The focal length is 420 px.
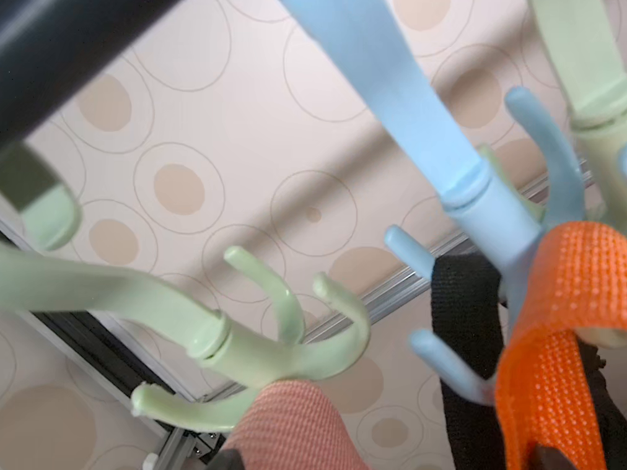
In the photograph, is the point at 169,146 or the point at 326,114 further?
the point at 169,146

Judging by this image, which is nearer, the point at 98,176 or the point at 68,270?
the point at 68,270

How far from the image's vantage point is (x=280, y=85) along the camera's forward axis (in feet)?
1.497

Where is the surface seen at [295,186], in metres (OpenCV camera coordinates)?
(-0.017, -0.053, 0.498)

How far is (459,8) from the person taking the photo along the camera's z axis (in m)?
0.399

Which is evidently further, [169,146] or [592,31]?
[169,146]

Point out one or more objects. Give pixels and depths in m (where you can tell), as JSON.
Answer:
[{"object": "pale green hook", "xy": [248, 339]}, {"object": "pink strap", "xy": [311, 443]}, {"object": "blue hook", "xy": [492, 199], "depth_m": 0.084}]

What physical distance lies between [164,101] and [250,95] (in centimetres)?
9.3

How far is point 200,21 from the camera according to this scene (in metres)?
0.445

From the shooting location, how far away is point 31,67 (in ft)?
0.247

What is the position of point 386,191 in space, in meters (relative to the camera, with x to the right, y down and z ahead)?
(0.088, -0.048, 0.485)

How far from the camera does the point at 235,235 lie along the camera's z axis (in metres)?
0.534

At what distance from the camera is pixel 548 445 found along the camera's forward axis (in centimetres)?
8.0

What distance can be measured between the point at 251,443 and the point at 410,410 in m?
0.561

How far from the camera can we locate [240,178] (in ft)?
1.654

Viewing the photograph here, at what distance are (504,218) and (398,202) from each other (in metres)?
0.407

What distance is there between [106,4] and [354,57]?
0.038 metres

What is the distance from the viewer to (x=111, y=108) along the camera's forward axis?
0.495m
